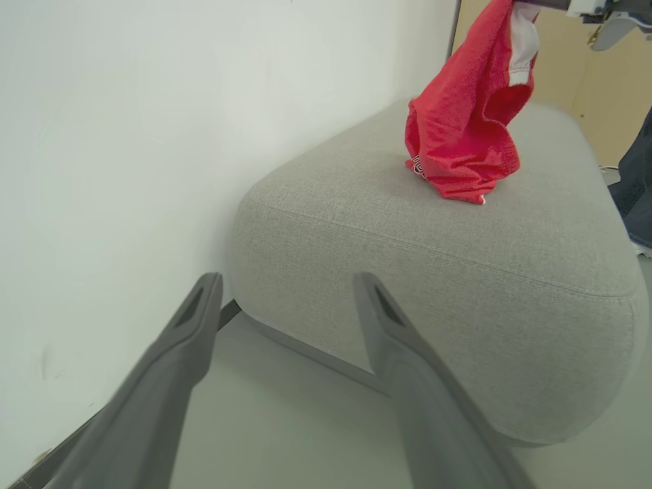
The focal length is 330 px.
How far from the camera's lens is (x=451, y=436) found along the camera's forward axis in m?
0.061

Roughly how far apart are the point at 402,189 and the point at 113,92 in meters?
0.382

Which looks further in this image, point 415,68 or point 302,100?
point 415,68

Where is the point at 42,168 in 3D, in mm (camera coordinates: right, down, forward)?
(-304, -81, 321)

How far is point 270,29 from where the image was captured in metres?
0.546

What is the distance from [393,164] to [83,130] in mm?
418

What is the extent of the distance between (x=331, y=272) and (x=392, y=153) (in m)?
0.250

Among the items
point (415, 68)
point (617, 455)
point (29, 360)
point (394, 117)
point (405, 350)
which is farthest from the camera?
point (415, 68)

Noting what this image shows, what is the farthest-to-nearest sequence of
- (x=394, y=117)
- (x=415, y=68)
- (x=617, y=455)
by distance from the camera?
1. (x=415, y=68)
2. (x=394, y=117)
3. (x=617, y=455)

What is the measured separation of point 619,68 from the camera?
1.423m

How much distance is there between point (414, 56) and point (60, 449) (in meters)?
1.443

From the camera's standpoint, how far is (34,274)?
34.6 cm

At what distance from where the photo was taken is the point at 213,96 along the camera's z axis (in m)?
0.491

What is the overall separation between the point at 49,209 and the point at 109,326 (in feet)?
0.652

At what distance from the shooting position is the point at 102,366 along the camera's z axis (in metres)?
0.467

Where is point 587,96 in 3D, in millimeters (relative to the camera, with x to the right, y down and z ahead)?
(1160, -658, 1523)

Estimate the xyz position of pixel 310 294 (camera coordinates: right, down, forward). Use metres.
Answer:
(-0.023, 0.071, 0.477)

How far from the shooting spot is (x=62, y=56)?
11.97 inches

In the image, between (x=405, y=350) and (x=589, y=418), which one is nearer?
(x=405, y=350)

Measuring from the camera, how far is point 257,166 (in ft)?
2.092

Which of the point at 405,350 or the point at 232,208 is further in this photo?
the point at 232,208

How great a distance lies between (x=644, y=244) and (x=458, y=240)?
899 millimetres

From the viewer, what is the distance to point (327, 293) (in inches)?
18.16
